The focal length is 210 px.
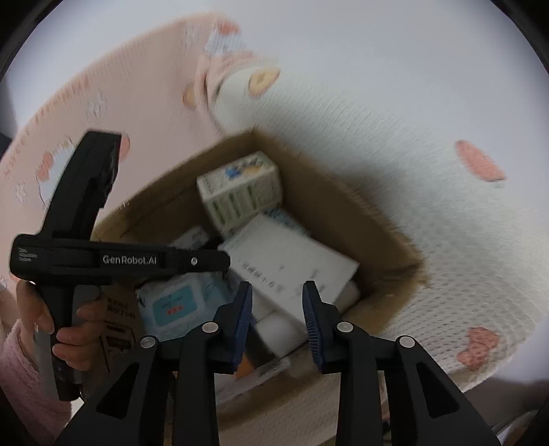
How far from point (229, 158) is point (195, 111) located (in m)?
0.211

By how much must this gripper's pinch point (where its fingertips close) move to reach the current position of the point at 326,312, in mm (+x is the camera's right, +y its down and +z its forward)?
(21, -2, -47)

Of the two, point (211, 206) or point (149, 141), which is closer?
point (211, 206)

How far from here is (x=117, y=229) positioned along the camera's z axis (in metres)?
0.176

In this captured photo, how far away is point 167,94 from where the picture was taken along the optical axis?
289mm

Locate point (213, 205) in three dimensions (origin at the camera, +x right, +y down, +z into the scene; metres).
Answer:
(-0.048, -0.020, 0.167)

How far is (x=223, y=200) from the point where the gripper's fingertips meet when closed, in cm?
8.3

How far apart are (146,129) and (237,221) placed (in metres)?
0.287

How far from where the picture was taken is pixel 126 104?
26.1cm

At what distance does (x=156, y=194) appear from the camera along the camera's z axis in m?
0.181

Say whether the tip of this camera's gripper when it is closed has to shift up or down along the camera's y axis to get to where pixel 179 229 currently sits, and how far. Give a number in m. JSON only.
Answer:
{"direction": "up", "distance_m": 0.037}

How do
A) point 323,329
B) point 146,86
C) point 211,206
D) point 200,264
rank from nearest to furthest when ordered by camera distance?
point 323,329
point 200,264
point 211,206
point 146,86

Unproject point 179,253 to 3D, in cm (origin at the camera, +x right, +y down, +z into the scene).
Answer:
(-5.4, 1.4, 11.4)

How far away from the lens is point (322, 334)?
0.069 metres

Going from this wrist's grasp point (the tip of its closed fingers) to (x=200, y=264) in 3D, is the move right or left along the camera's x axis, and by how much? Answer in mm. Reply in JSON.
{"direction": "left", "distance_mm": 46}

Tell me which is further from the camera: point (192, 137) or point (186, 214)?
point (192, 137)

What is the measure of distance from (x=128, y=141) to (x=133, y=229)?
226mm

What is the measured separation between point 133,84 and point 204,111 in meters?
0.157

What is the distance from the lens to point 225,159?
195mm

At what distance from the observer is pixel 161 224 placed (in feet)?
0.665

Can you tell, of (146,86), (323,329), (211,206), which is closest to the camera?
(323,329)

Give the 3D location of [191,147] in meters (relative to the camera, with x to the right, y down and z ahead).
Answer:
(-0.146, -0.148, 0.340)

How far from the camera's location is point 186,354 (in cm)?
5.8

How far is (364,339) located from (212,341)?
2.14 inches

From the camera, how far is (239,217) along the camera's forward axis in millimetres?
186

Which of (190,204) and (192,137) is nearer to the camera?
(190,204)
